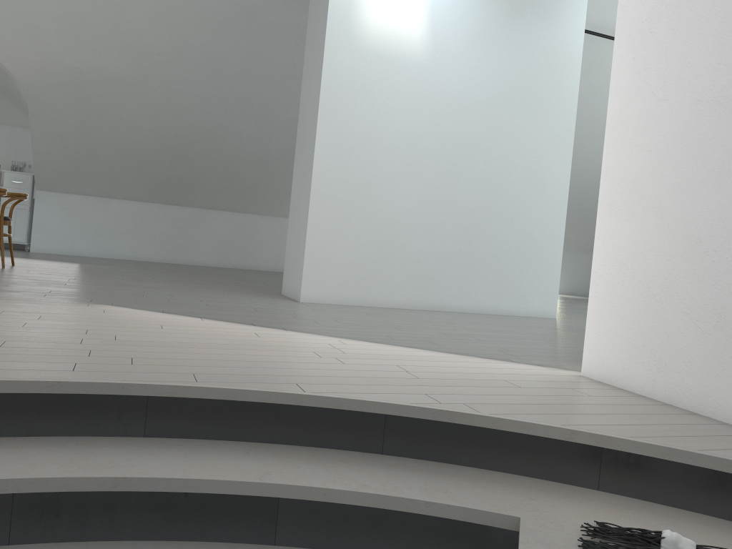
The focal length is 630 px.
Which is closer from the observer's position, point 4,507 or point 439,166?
point 4,507

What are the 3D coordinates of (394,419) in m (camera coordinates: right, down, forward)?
(0.09, 0.55, 2.10)

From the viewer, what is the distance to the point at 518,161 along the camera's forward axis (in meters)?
6.14

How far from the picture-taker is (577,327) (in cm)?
557

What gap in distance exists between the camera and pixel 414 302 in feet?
19.1

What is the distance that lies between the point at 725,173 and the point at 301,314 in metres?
2.85

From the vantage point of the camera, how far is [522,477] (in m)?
2.01

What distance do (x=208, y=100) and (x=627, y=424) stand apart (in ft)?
23.9

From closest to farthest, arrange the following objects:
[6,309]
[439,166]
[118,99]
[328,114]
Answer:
[6,309], [328,114], [439,166], [118,99]

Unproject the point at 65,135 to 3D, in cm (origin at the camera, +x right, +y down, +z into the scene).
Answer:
(-401, -160, 845)

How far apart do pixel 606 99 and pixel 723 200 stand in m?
7.44

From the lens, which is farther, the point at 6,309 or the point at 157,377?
the point at 6,309

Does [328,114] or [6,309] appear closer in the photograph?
[6,309]

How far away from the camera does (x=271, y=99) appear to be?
8.40 meters

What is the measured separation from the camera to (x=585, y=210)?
11515 mm

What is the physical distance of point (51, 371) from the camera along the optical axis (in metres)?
2.09

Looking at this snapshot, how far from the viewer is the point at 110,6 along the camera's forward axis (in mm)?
6996

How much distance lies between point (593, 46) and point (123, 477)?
8306mm

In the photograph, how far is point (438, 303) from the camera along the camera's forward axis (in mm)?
5902

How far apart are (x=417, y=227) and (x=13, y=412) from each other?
423 cm

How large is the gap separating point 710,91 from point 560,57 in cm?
403

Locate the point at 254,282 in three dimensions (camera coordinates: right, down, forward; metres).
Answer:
(-1.29, 0.32, 7.35)

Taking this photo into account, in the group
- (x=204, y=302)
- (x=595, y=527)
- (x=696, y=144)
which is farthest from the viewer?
(x=204, y=302)
